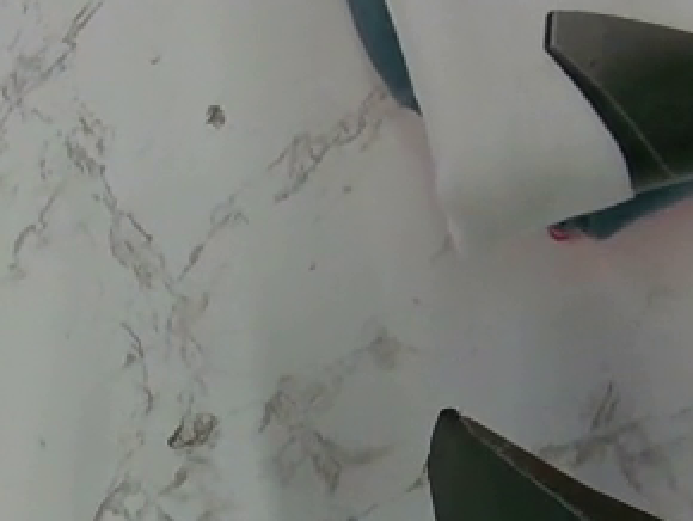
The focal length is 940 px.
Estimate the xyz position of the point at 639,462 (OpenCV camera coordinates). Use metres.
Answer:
(0.059, 0.042, 0.203)

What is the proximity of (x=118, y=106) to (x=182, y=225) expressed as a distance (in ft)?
0.139

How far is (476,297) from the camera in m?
0.219

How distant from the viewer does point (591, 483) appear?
8.01 inches

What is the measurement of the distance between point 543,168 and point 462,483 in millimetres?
46

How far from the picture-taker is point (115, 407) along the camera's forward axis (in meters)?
0.230

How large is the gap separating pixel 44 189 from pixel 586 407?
5.94 inches

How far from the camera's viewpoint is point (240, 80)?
0.817ft

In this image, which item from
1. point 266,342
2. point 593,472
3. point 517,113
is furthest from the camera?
point 266,342

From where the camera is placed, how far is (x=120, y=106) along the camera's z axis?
25.5cm

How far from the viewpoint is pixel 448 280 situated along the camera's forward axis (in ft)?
0.728

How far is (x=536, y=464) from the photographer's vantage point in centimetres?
12.7

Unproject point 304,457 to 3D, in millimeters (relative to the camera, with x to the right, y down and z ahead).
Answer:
(-10, 46, 217)

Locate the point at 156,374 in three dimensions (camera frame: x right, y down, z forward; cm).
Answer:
(-4.8, 2.9, 23.0)

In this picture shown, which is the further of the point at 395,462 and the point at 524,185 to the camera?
the point at 395,462

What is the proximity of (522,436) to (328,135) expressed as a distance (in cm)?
8.7

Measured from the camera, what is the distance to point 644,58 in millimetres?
135

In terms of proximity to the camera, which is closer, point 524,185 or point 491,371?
point 524,185

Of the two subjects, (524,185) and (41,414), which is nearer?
(524,185)

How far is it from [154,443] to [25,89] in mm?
113

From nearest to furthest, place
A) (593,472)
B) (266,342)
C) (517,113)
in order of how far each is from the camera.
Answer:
(517,113) < (593,472) < (266,342)

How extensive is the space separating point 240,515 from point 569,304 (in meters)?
0.088

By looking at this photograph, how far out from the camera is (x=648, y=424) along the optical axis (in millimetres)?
205
